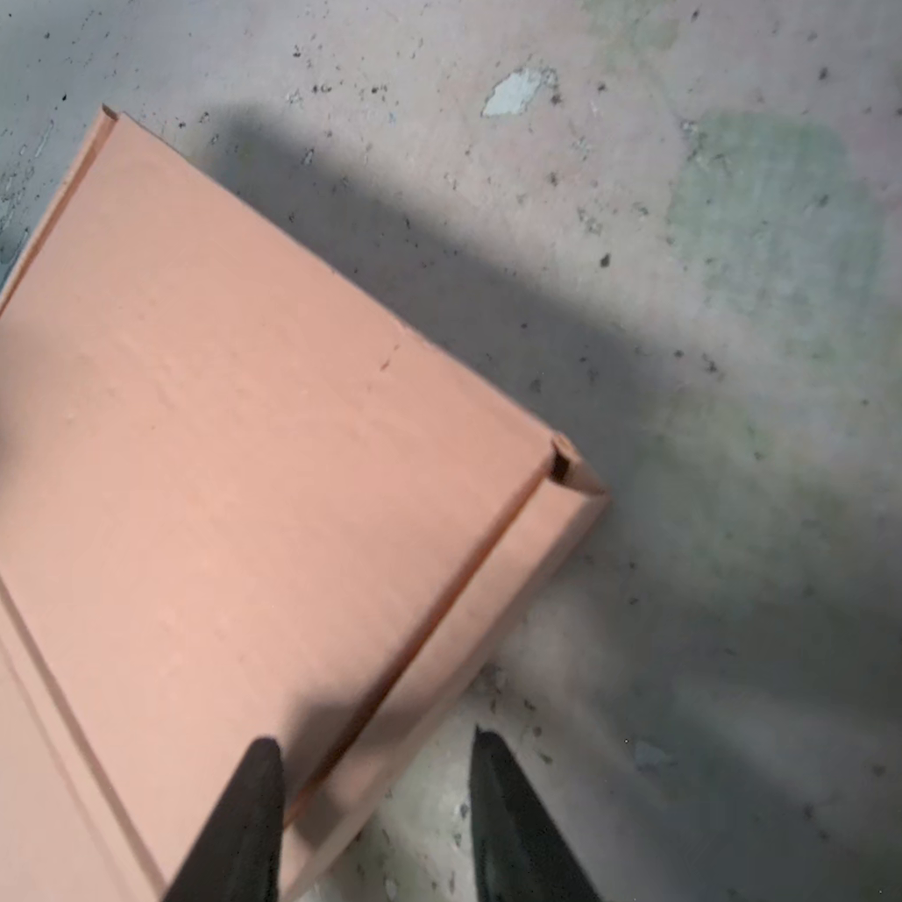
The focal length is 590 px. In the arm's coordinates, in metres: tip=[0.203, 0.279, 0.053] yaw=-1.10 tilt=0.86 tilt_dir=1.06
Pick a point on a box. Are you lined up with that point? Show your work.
Box: pixel (223, 523)
Going straight down, the gripper lands at: (362, 766)
Gap right in the image ≈ -0.030 m
Gap up in the image ≈ 0.036 m
Image right, in the arm's axes = (cos(yaw), sin(yaw)) = (cos(-1.10), sin(-1.10)) = (0.454, -0.891)
Image up, in the arm's axes = (-sin(yaw), cos(yaw)) = (0.891, 0.454)
Move = gap right × image right + gap up × image up = -0.030 × (0.454, -0.891) + 0.036 × (0.891, 0.454) = (0.018, 0.043) m
New position = tip + move = (0.203, 0.279) + (0.018, 0.043) = (0.221, 0.322) m
Distance to move = √(0.018² + 0.043²) = 0.047 m
Lined up (within 0.02 m)? 0.047 ≥ 0.02, so no
